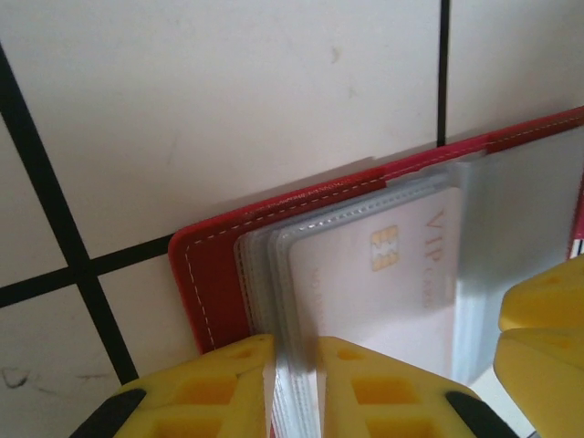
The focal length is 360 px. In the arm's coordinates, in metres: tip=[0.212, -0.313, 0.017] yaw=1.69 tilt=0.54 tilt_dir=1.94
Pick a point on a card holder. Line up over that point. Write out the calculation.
Card holder: at (214, 292)
Where the gripper would land: (295, 352)
Offset right in the image ~ -0.018 m
Offset up in the image ~ 0.020 m
Image right, in the arm's axes = (cos(yaw), sin(yaw)) = (cos(1.69), sin(1.69)) = (-0.119, 0.993)
Image up, in the arm's axes = (-sin(yaw), cos(yaw)) = (-0.993, -0.119)
Move = offset right * image right + offset up * image up = -0.018 * (-0.119, 0.993) + 0.020 * (-0.993, -0.119) = (-0.018, -0.020) m
Target = tip + move = (0.212, -0.313) + (-0.018, -0.020) = (0.194, -0.333) m
Distance to move = sqrt((-0.018)**2 + (-0.020)**2) = 0.027 m
Lined up to begin with (within 0.02 m)? 0.027 >= 0.02, so no
